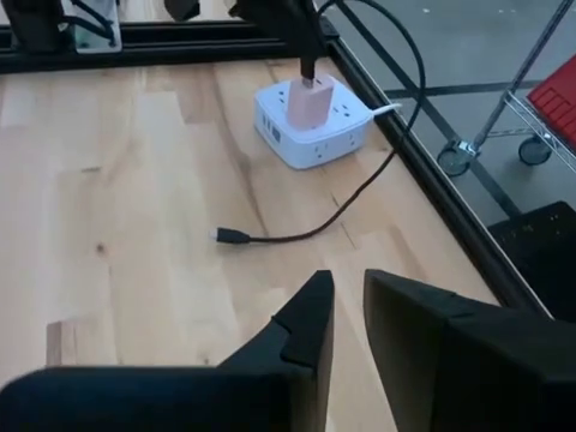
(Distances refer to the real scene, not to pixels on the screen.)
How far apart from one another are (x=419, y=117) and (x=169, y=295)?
5.574ft

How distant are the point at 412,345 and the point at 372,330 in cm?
2.4

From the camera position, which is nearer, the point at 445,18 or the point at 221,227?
the point at 221,227

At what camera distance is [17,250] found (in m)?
0.323

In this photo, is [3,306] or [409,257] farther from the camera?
[409,257]

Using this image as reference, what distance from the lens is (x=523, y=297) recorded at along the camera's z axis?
0.329 metres

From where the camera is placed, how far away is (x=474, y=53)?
88.72 inches

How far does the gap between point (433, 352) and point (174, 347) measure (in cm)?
26.0

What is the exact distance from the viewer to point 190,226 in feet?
1.170

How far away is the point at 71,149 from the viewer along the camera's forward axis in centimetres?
39.9

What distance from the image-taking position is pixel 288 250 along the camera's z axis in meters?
0.352

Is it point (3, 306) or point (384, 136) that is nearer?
point (3, 306)

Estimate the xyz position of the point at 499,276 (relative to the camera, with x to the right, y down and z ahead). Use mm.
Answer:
(193, 55, 343)

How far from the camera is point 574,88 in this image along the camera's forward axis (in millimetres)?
1081

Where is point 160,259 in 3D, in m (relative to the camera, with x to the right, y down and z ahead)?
(-0.107, 0.037, 0.332)

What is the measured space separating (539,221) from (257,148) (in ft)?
1.623

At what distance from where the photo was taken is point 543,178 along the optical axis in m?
1.590
